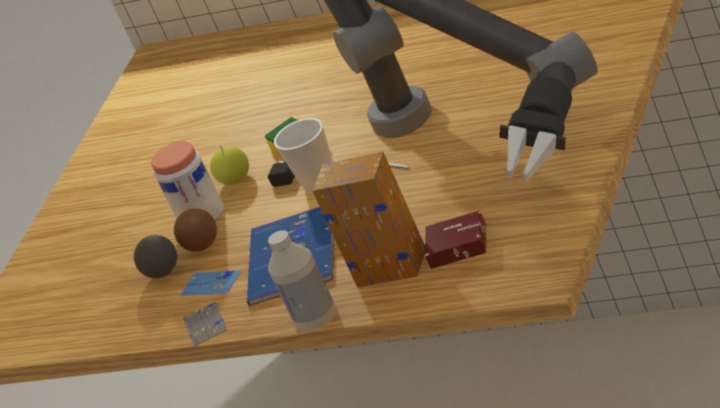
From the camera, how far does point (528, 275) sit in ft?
12.46

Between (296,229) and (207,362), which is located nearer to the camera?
(296,229)

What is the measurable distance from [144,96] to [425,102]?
0.64 metres

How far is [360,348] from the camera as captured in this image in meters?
5.13

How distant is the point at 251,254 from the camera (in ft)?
13.44

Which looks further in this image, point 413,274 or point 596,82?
point 596,82

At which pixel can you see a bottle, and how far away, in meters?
(300, 283), 3.845 meters

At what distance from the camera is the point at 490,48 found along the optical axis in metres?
4.07

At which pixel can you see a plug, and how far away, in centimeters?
[280,174], 423.4 centimeters

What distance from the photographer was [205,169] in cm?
421.2

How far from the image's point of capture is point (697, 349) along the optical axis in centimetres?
473.8

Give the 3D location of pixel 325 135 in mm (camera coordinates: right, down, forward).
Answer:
(-53, -105, 4174)

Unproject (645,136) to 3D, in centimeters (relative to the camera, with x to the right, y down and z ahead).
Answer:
(48.6, -11.5, 464.1)

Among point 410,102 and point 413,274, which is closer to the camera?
point 413,274

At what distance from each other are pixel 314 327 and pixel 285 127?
430 mm

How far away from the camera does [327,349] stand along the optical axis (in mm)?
5162

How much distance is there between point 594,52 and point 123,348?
86.5 cm

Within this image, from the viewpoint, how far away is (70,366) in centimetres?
406.7

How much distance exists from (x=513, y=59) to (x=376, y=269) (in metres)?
0.40
